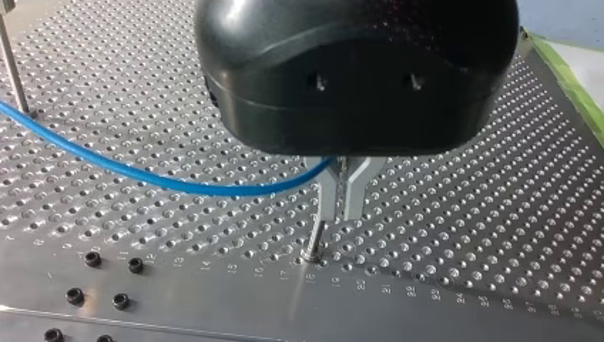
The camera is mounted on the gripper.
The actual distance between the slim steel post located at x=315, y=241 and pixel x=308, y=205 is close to 6 centimetres.
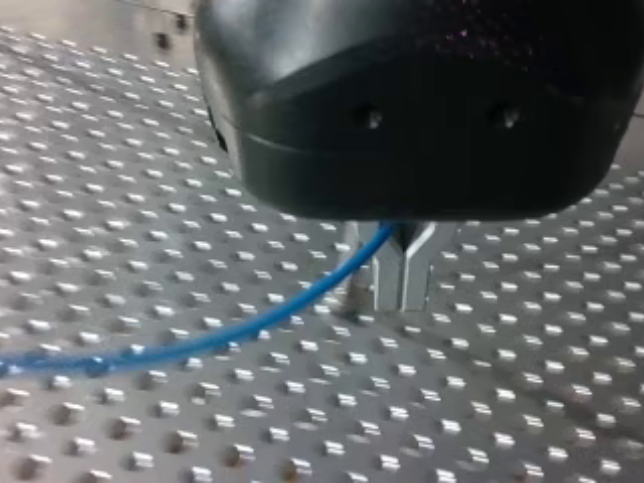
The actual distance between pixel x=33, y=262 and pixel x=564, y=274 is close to 24 centimetres.
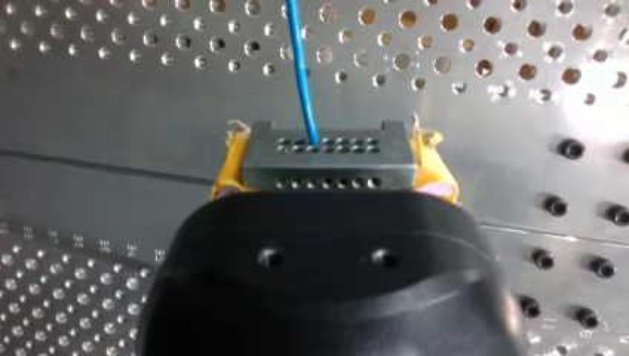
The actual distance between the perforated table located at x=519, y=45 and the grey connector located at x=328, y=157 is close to 14 centimetres.
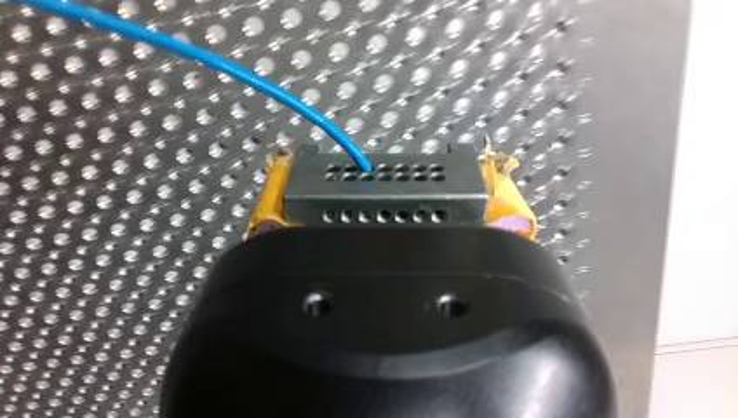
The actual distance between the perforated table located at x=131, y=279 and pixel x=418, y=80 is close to 23 centimetres.
